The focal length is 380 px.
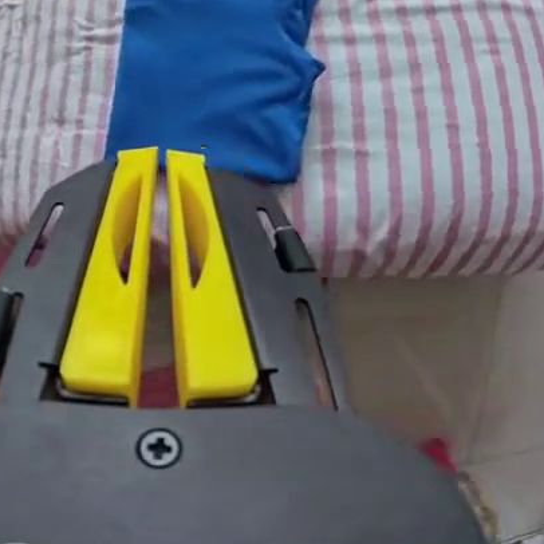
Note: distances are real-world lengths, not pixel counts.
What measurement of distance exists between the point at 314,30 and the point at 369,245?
0.336 m

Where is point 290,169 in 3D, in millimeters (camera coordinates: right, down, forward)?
(28, -137, 509)

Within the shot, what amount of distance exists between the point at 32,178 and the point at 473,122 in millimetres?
731

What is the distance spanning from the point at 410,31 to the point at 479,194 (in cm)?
26.2

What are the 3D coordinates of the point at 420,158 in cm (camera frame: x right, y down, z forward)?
(21.8, -14.6, 51.8)

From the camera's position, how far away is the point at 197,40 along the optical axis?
494 mm

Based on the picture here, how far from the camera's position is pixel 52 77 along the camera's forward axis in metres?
0.539

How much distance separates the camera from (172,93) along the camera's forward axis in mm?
506

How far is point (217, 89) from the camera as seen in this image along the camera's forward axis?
1.643 feet

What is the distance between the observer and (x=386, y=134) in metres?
0.519

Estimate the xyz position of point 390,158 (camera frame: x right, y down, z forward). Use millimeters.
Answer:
(174, -149, 521)

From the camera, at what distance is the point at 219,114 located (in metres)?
0.504

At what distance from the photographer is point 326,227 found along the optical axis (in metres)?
0.536

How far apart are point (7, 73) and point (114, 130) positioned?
1.074 ft

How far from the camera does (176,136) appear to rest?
1.677ft

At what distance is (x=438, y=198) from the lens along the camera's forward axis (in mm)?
522

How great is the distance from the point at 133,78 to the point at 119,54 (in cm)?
5.6

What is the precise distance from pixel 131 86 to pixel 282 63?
240 mm
